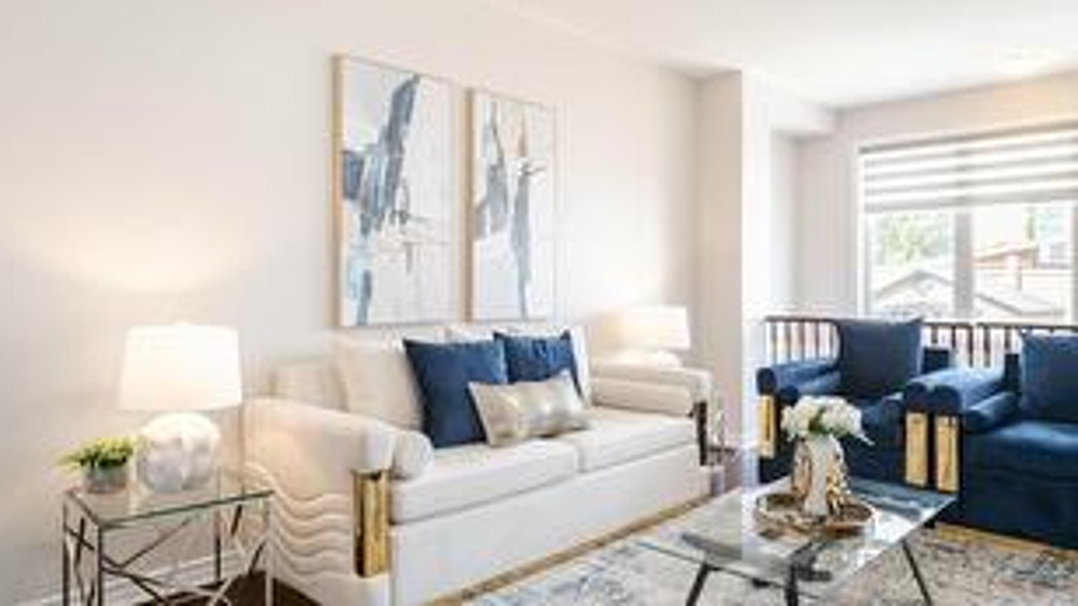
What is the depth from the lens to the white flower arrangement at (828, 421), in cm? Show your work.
Edge pixels: (781, 417), (862, 418)
Real size across the line of sight ≈ 27.1 cm
Apparent size = √((862 - 781)² + (418 - 417)²) = 81 px
Focal length ≈ 760 px
Depth = focal length · real size / apparent size = 760 · 27.1 / 81 = 254.3 cm
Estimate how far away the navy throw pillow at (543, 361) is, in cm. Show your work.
Edge pixels: (503, 358), (576, 358)
Real size across the line of sight ≈ 34.5 cm
Apparent size = 576 - 503 = 73 px
Depth = focal length · real size / apparent size = 760 · 34.5 / 73 = 359.2 cm
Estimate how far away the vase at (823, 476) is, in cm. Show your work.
Edge pixels: (818, 435), (818, 518)
Real size across the line of sight ≈ 27.6 cm
Apparent size = 518 - 435 = 83 px
Depth = focal length · real size / apparent size = 760 · 27.6 / 83 = 252.7 cm
